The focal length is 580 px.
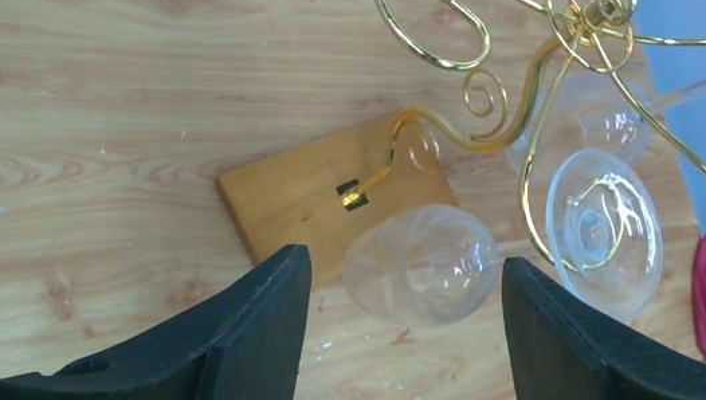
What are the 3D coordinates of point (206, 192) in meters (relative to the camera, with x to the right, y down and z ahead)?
(-0.122, -0.006, 0.501)

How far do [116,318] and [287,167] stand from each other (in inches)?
7.12

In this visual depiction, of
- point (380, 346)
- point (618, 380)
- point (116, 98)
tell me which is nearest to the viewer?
point (618, 380)

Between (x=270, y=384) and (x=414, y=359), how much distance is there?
44.8cm

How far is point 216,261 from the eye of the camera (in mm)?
489

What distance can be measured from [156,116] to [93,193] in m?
0.083

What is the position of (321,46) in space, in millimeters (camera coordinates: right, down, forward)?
(-31, -156, 589)

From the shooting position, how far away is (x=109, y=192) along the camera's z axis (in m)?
0.470

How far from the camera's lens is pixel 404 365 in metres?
0.533

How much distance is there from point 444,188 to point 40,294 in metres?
0.358

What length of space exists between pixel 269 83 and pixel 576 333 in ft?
1.626

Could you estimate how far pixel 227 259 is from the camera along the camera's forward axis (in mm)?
493

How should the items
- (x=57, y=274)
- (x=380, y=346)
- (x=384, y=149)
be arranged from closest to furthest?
(x=57, y=274)
(x=380, y=346)
(x=384, y=149)

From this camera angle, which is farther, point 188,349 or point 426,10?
point 426,10

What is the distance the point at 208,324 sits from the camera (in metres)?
0.096

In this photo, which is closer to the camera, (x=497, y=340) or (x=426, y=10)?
(x=497, y=340)

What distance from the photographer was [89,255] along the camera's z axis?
45.2cm

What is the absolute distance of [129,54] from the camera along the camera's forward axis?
0.505 m

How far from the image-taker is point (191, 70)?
52.5 cm

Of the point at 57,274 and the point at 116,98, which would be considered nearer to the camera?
the point at 57,274

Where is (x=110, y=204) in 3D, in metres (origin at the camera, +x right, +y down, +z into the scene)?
(-0.187, 0.003, 0.467)

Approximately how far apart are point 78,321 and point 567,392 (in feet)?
1.390

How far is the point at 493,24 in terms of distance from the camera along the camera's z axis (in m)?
0.705
